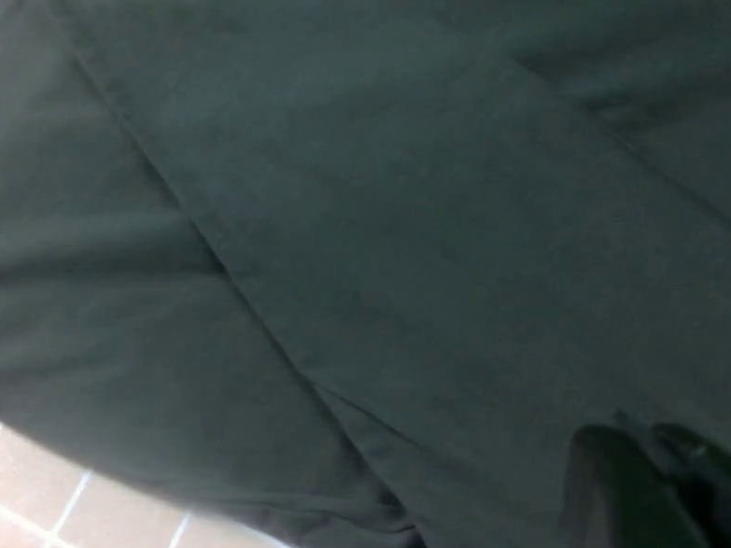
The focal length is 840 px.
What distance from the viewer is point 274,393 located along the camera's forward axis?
1.207ft

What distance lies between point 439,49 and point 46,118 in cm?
19.8

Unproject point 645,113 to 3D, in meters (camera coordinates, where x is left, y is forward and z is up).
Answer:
(-0.128, 0.401, 0.074)

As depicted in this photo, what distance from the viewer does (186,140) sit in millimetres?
397

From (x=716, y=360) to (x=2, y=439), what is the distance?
0.311 metres

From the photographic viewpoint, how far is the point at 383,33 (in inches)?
16.48

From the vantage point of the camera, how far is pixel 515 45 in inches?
16.30

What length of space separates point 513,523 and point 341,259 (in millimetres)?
134

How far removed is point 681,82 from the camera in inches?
15.86

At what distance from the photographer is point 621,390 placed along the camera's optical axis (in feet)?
1.182

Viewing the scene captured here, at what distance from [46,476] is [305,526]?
11.8 cm

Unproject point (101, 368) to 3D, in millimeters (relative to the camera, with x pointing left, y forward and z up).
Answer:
(120, 377, -43)

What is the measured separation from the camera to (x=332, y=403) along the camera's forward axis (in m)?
0.359

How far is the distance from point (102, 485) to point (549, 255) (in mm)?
221

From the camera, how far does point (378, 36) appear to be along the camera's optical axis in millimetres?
418

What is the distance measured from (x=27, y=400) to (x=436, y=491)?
0.187 m

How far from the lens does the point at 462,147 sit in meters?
0.403

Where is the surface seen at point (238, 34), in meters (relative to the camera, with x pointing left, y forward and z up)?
(0.062, 0.412, 0.118)
